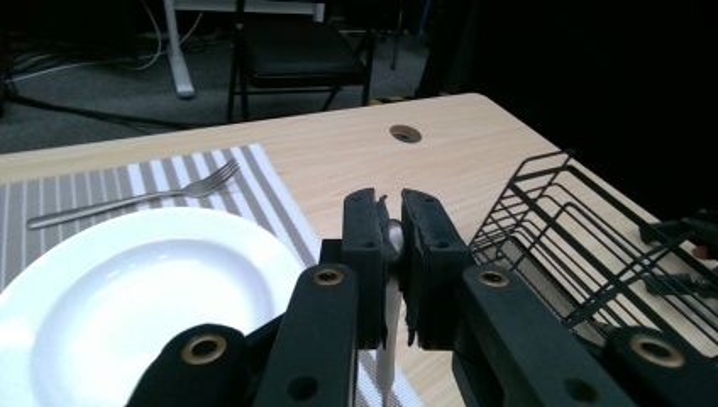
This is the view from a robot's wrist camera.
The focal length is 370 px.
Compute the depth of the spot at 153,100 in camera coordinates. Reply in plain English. Relative to the camera, the spot at 153,100 sits at a depth of 63.4in.
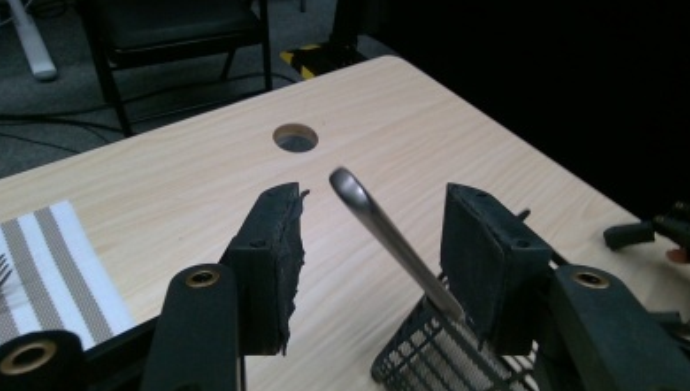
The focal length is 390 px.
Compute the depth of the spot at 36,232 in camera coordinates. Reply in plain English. Relative to the camera, the spot at 36,232 sits at a depth of 11.8in.
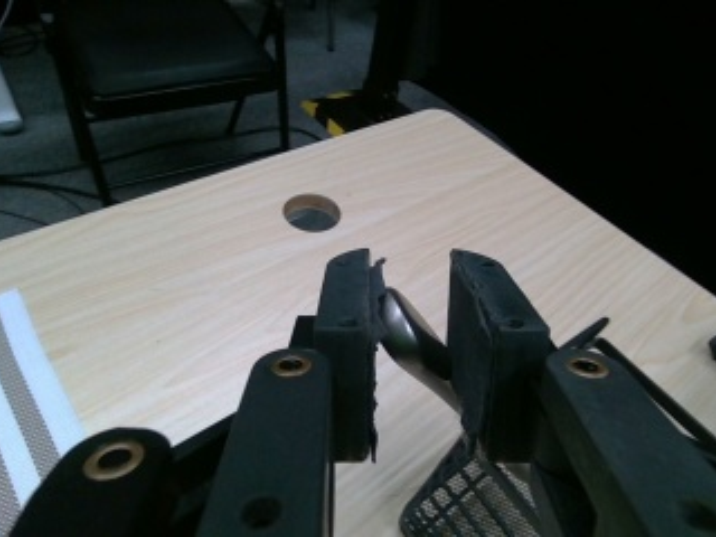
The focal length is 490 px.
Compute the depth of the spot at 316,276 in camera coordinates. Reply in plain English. Relative to the camera, the spot at 316,276 sits at a depth of 14.7in.
